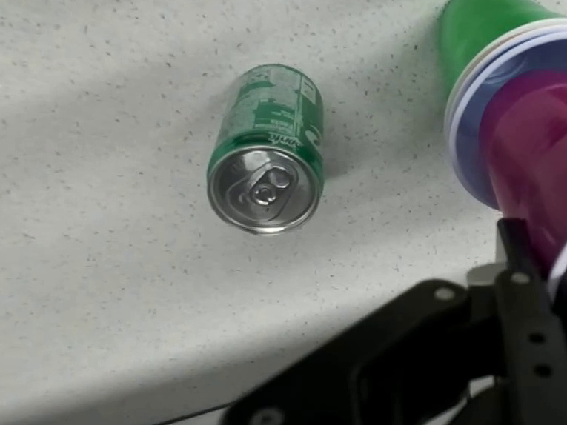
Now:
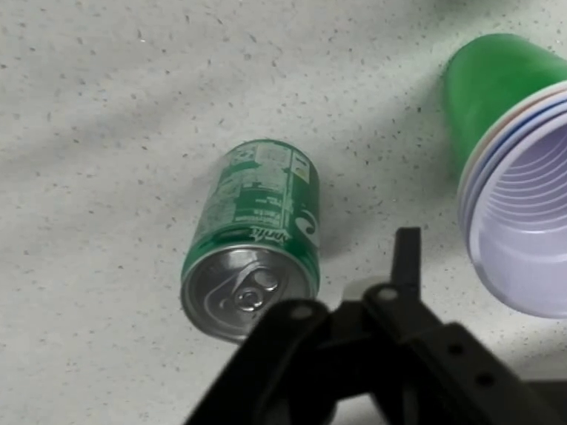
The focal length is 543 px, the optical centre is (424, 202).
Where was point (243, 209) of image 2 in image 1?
[261, 118]
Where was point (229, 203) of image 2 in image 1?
[249, 113]
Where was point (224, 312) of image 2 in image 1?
[242, 205]
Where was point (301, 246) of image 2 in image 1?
[310, 153]
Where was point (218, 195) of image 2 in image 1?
[237, 107]
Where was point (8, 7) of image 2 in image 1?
out of view
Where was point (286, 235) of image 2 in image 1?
[298, 142]
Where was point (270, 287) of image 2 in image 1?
[282, 185]
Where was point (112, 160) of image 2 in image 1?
[139, 73]
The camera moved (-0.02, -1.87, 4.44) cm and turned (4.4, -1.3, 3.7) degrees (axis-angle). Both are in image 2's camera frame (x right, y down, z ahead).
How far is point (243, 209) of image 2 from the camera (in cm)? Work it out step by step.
Match in image 1: (261, 118)
Lens distortion: small
Corrected for the turn = (261, 118) rotated by (-4.4, 1.3, -3.7) degrees = (272, 171)
Disparity in y = 171 − 209 = -38 px
Pixels from centre = 171 − 202 = -31 px
Depth = (focal length × move down − pixels from centre × move ahead) ÷ disparity = (543 × (-1.87) − (-31) × 4.44) ÷ (-38) = (-1015.41 − (-137.64)) ÷ (-38) = -877.77 ÷ (-38) = 23.1 cm
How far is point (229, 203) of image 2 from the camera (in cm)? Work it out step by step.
Match in image 1: (249, 113)
Lens distortion: small
Corrected for the turn = (249, 113) rotated by (-4.4, 1.3, -3.7) degrees = (260, 167)
Disparity in y = 167 − 203 = -36 px
Pixels from centre = 167 − 202 = -35 px
Depth = (focal length × move down − pixels from centre × move ahead) ÷ disparity = (543 × (-1.87) − (-35) × 4.44) ÷ (-36) = (-1015.41 − (-155.4)) ÷ (-36) = -860.01 ÷ (-36) = 23.9 cm
